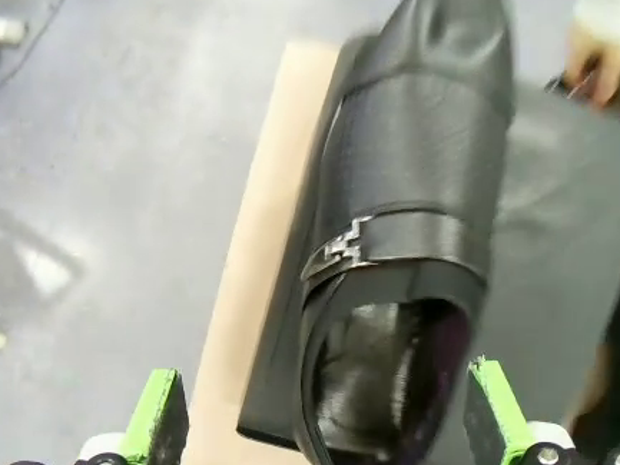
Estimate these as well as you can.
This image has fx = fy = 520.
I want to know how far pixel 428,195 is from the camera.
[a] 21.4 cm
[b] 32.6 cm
a

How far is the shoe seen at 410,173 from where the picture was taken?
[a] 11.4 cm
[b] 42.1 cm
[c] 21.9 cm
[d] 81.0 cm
c

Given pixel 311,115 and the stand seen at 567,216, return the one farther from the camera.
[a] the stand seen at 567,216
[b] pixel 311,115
b

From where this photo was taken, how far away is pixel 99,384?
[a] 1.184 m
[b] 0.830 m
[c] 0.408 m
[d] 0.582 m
a

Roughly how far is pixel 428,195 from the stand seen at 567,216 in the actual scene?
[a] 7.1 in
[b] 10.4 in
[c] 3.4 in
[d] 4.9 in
d

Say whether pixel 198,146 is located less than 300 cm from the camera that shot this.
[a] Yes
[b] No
a

